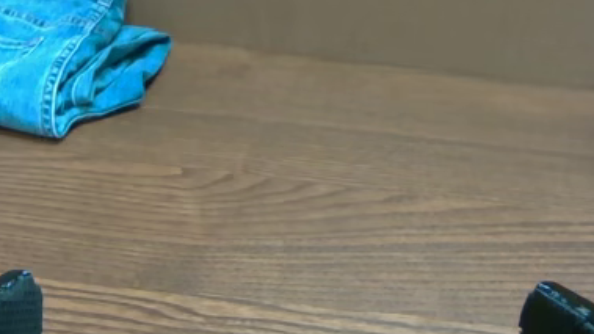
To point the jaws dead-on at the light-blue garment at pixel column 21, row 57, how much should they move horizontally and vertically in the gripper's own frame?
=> left by 9.1 inches, down by 2.9 inches
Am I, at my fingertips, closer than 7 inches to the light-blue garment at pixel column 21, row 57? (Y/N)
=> N
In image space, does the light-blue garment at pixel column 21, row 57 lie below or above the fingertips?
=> above
